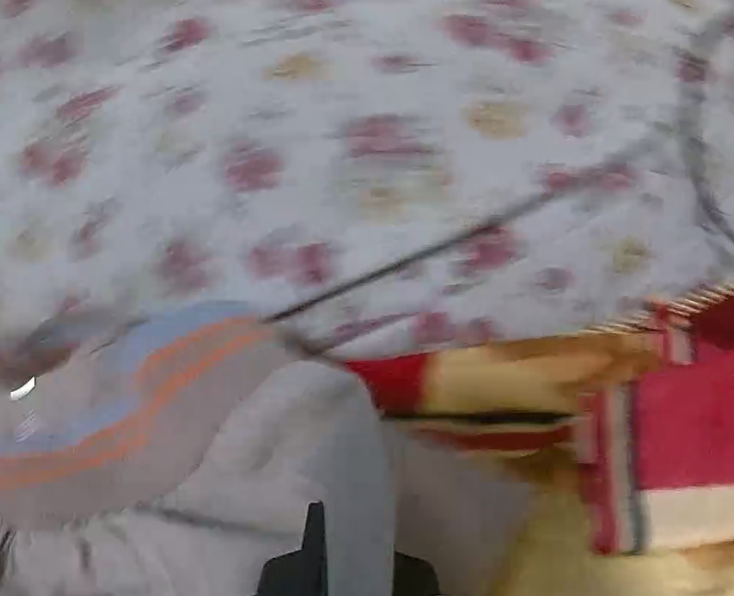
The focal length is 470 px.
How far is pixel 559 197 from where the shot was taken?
223mm

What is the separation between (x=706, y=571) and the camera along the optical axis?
125 mm

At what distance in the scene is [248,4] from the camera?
235 mm

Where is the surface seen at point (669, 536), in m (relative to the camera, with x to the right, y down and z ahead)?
(0.123, 0.086, 0.140)

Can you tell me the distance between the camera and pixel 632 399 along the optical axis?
18.8cm

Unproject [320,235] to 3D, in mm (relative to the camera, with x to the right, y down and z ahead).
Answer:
(-22, -31, 226)

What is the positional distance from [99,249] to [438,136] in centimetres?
18.5

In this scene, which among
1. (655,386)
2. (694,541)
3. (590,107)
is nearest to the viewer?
(694,541)

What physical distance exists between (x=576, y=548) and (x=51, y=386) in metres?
0.242

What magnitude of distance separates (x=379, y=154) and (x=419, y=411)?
0.413 ft

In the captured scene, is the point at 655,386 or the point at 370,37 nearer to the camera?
the point at 655,386

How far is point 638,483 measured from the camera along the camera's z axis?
0.527ft

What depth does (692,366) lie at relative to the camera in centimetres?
18.6

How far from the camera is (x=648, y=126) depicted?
0.216 meters

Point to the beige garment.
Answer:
(365, 536)

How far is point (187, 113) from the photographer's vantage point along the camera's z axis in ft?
0.748

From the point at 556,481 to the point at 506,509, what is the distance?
2.9 cm

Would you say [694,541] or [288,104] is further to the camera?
[288,104]
